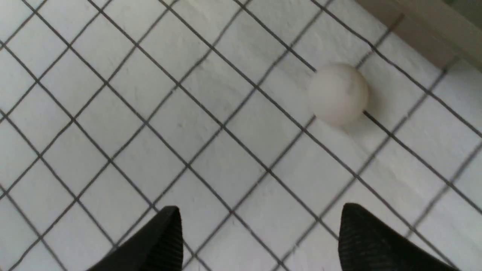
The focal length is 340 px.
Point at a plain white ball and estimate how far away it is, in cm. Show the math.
Pixel: (339, 87)
Edge pixels: (338, 63), (338, 125)
Span in the image = 125 - 63 = 62 px
Real span ~ 4.2 cm
Depth = focal length * real span / span in the image = 340 * 4.2 / 62 = 23.0 cm
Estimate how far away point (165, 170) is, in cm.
26.4
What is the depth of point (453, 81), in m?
0.244
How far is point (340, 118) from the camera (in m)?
0.231
